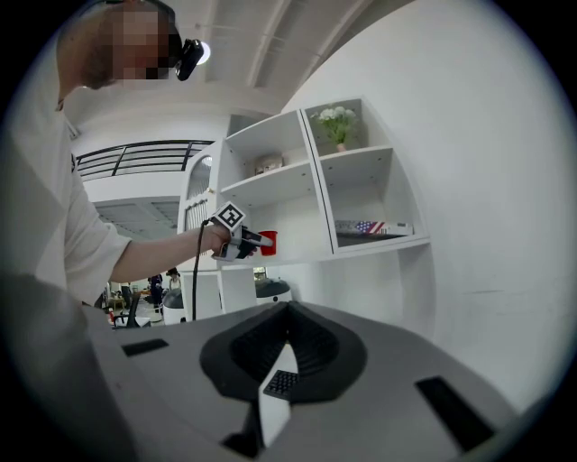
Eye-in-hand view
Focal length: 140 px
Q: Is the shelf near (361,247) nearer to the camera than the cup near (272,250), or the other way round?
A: The shelf
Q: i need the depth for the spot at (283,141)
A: About 66.4 centimeters
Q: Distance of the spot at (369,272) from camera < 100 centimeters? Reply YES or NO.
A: YES
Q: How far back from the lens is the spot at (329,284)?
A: About 100.2 centimeters
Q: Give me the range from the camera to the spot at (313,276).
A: About 122.4 centimeters
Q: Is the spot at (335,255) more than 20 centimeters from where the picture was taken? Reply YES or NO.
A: YES
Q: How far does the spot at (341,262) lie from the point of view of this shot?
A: About 91.4 centimeters
